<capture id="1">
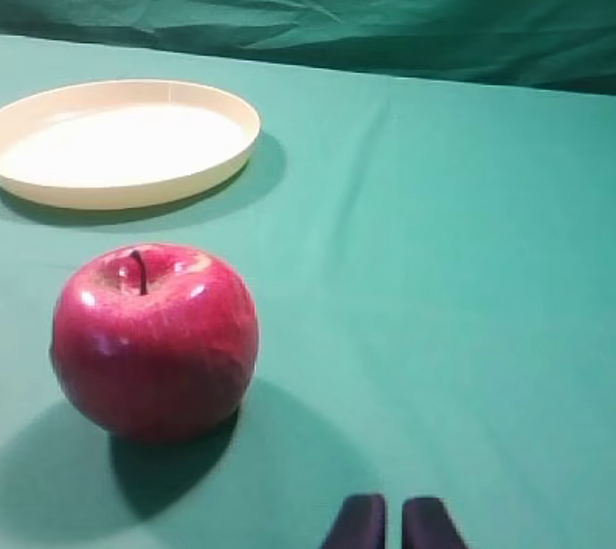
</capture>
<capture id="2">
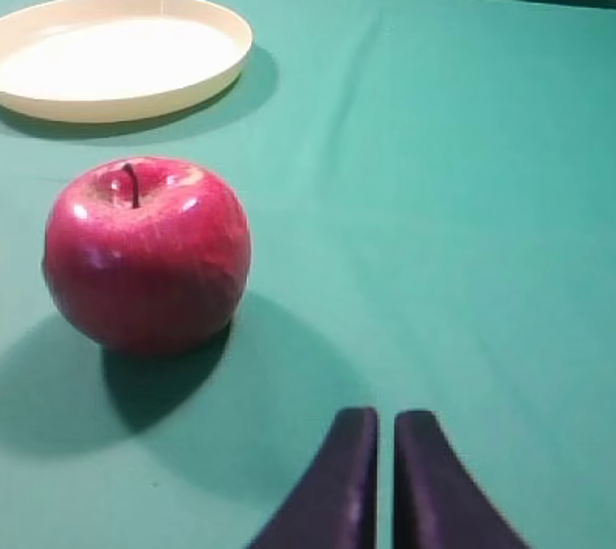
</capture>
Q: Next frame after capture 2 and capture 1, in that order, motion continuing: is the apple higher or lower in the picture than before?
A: lower
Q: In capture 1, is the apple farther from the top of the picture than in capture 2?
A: yes
